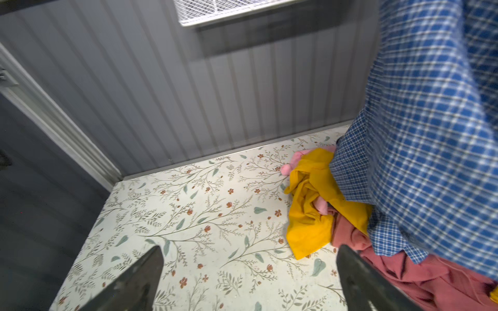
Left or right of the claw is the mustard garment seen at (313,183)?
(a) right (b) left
a
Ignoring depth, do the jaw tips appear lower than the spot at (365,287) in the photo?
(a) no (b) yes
a
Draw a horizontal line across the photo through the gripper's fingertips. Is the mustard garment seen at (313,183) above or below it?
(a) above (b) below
a
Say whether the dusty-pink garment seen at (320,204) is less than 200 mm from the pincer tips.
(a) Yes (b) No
b
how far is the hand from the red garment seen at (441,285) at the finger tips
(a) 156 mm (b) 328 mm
b
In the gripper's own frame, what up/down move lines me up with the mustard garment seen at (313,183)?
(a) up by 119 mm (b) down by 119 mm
b
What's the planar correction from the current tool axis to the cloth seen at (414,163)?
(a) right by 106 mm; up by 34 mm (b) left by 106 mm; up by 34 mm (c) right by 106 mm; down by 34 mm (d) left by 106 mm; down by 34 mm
a
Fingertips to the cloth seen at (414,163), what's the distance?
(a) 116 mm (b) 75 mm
a
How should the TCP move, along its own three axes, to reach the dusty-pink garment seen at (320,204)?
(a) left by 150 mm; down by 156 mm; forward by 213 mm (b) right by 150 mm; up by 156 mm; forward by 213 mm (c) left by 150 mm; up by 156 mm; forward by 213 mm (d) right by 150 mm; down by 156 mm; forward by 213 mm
d
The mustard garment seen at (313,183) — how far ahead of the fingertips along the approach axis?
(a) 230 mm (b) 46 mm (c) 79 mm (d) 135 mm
a
